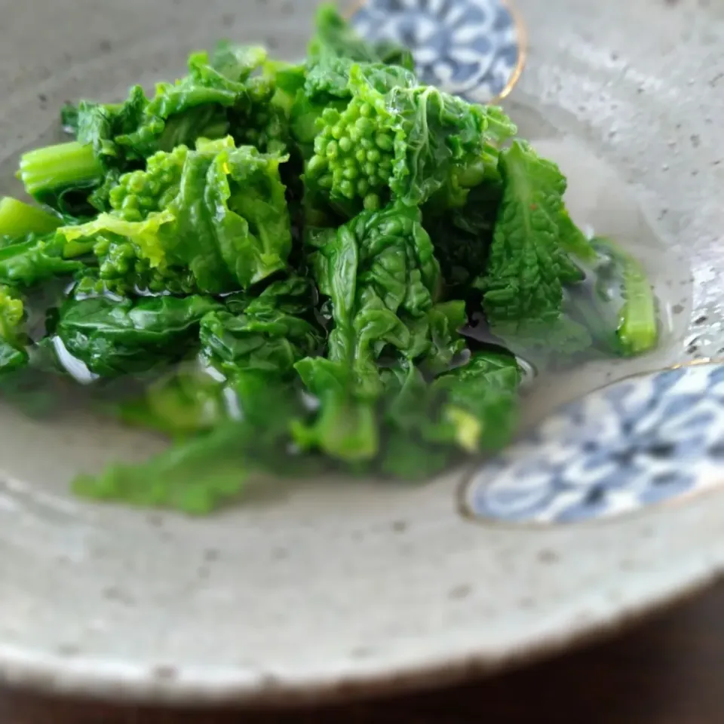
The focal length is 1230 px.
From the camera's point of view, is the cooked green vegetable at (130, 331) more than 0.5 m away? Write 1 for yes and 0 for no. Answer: 0
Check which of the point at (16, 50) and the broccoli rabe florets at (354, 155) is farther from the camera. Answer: The point at (16, 50).
